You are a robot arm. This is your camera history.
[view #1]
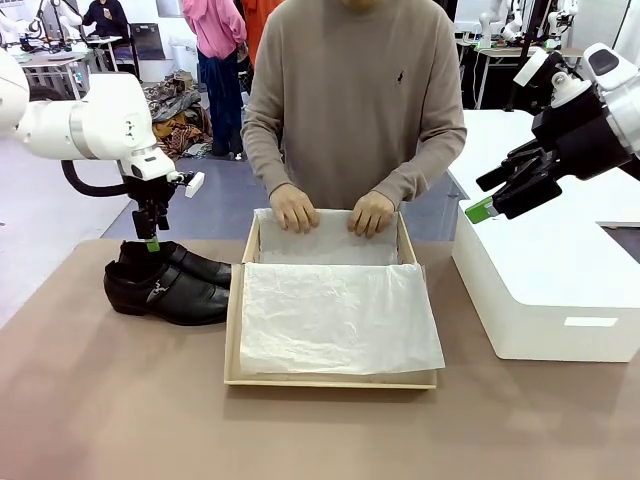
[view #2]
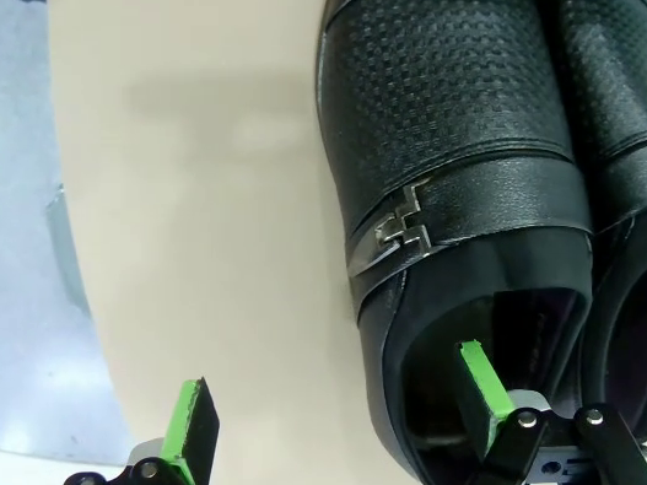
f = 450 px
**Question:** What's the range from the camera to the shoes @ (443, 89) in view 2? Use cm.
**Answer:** Close to 13.2 cm.

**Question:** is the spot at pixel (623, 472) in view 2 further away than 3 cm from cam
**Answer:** Yes

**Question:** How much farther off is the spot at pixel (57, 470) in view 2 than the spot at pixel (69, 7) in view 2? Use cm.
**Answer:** Just about 129.4 cm.

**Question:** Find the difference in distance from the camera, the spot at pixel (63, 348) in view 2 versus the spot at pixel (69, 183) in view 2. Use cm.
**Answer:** Roughly 105.5 cm farther from the camera.

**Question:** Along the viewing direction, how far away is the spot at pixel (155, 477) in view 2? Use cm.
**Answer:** Roughly 9.3 cm from the viewpoint.

